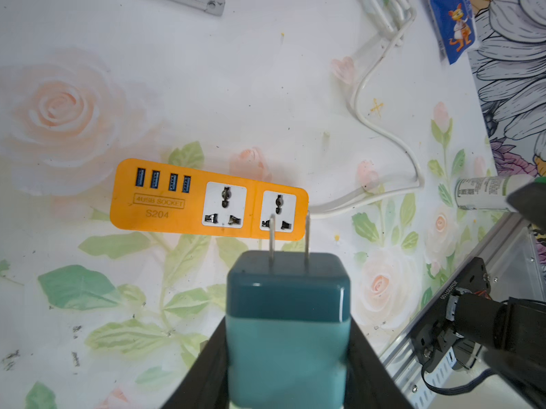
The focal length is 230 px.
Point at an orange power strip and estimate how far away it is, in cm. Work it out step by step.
Position in the image: (166, 198)
Opposite edges: (113, 191), (305, 219)
Apparent size = √((305 − 113)² + (219 − 191)²) = 194 px
Real size ≈ 15.7 cm
Depth = focal length × real size ÷ apparent size = 230 × 15.7 ÷ 194 = 18.6 cm
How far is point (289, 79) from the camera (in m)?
0.261
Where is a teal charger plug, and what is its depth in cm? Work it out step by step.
Position in the image: (289, 318)
Opposite edges: (226, 329), (349, 329)
Apparent size = 349 − 226 = 123 px
Real size ≈ 4.5 cm
Depth = focal length × real size ÷ apparent size = 230 × 4.5 ÷ 123 = 8.4 cm
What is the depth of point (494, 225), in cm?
45.0
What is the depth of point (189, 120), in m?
0.216
